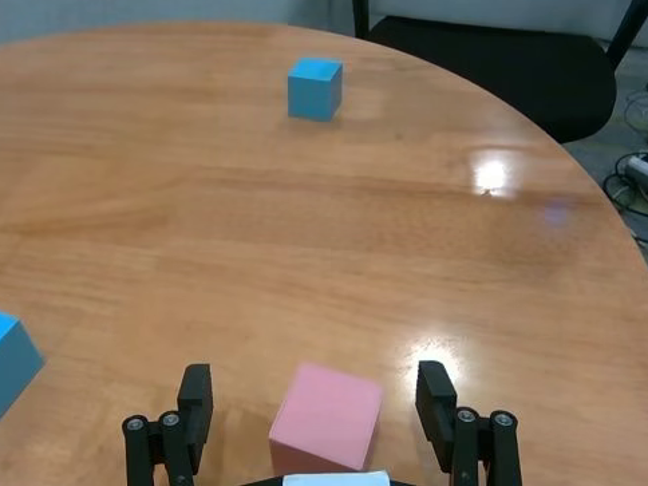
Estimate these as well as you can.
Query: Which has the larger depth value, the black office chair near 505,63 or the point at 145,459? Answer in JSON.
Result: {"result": "black office chair near 505,63"}
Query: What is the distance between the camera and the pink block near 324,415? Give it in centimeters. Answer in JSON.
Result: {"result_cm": 16.7}
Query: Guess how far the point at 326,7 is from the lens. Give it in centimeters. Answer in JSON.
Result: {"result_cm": 131.6}
